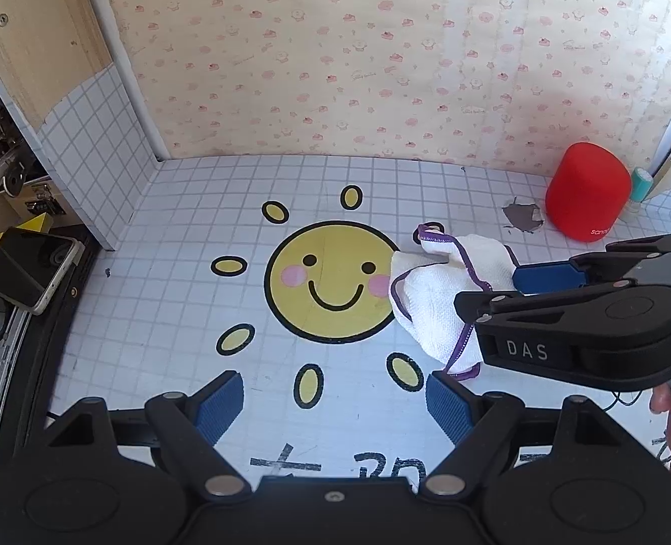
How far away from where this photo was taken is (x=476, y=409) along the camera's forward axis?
0.311 feet

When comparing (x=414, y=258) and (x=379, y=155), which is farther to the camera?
(x=379, y=155)

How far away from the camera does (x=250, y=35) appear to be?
10.75 inches

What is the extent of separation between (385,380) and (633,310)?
19.0 cm

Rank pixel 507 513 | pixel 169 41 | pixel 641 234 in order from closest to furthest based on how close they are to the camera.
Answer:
pixel 507 513
pixel 169 41
pixel 641 234

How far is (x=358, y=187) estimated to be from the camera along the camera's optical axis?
36.4cm

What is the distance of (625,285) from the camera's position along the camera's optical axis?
10.6cm

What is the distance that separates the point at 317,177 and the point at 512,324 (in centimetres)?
28.6

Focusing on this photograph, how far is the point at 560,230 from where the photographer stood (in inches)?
12.57

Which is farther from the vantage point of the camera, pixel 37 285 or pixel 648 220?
pixel 648 220

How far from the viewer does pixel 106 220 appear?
31.8cm

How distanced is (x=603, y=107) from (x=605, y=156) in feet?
0.175

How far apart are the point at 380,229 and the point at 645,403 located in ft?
0.956

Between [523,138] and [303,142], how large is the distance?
235 millimetres

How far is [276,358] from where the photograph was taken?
268 mm

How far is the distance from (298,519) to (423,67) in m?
0.338

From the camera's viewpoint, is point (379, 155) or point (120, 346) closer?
point (120, 346)

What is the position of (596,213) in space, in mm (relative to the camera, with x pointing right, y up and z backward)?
(237, 57, -277)

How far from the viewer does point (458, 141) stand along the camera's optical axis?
35.7 cm

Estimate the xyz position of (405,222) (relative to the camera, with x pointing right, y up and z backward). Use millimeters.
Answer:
(64, 46, -336)

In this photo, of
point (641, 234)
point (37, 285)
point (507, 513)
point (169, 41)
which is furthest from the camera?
point (641, 234)

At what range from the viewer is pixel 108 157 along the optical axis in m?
0.308

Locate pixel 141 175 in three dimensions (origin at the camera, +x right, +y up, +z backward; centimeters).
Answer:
(-21.7, 11.1, -37.1)
